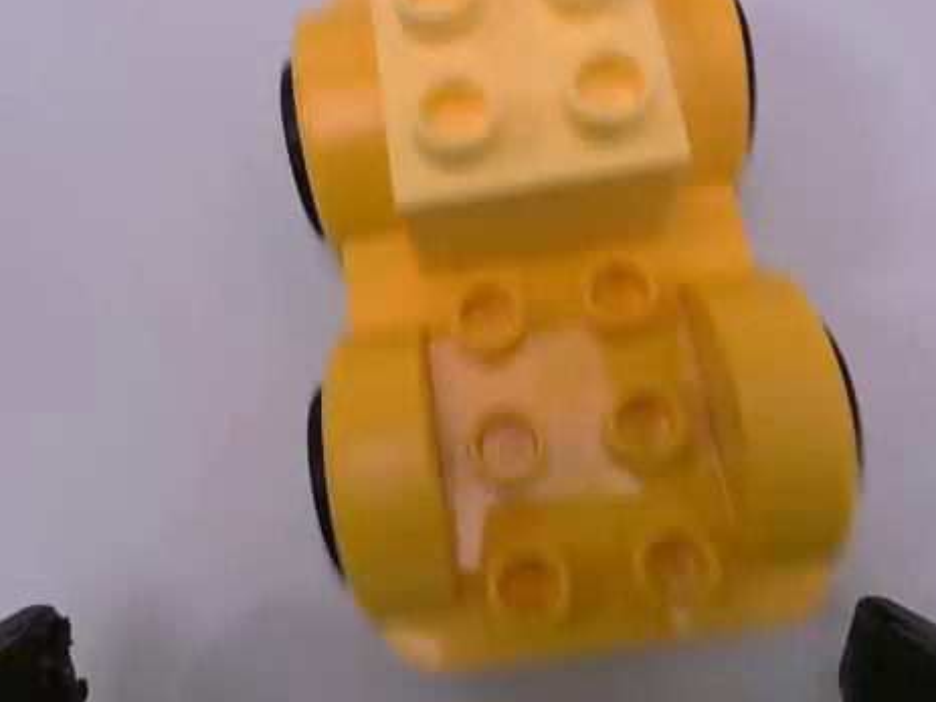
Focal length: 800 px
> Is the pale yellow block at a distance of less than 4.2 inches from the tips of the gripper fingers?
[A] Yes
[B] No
A
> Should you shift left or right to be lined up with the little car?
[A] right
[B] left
A
